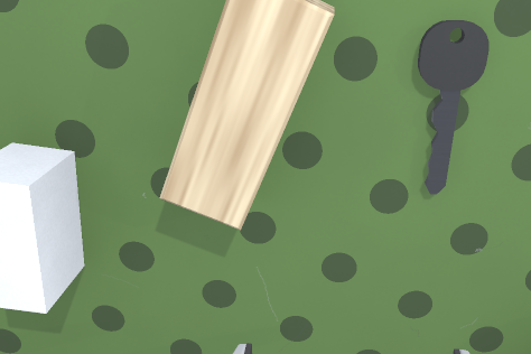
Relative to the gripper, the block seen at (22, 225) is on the left.
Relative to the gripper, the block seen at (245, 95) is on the left.
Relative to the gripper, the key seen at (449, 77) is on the right.
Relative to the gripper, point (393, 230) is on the right.
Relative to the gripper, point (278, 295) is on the left.
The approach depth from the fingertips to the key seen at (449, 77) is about 1 inch.
